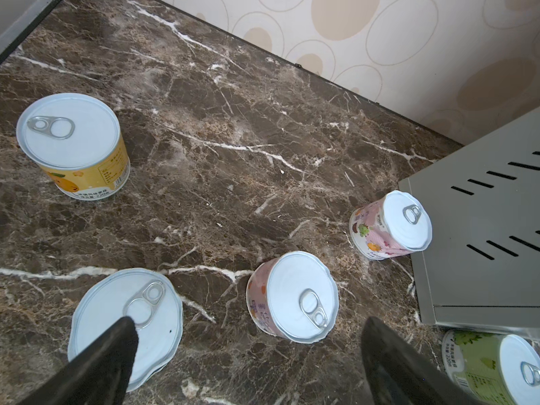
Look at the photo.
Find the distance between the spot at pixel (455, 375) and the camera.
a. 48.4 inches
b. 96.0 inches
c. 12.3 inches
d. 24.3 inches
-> c.
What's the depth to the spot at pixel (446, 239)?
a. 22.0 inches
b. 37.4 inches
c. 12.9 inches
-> c.
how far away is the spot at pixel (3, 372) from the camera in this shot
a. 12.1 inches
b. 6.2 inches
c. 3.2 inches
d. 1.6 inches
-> b.
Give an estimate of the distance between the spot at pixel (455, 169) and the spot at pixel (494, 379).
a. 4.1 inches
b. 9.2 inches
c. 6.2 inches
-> b.
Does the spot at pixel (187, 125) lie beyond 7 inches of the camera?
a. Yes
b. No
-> a.
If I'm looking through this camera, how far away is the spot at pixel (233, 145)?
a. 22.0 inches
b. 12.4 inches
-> b.
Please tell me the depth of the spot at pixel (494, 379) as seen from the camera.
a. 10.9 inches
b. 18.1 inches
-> a.
